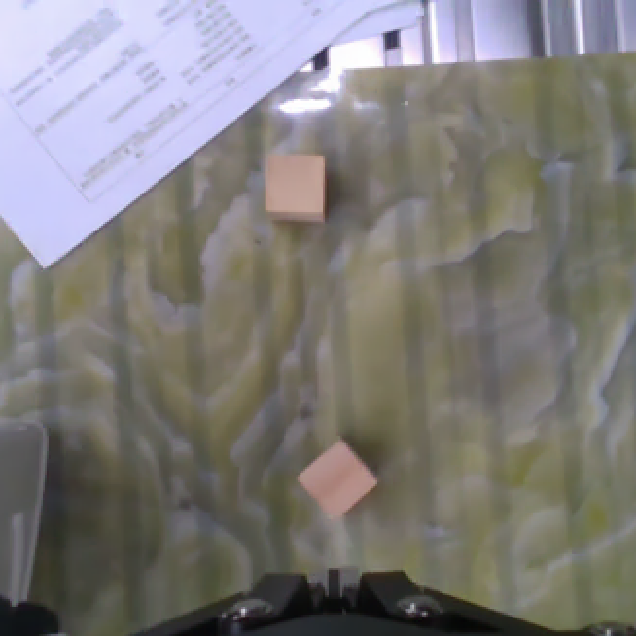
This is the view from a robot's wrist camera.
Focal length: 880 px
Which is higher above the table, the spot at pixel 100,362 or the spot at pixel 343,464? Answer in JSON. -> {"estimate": "spot at pixel 343,464"}
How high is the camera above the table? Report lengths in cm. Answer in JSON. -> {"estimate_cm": 47.5}
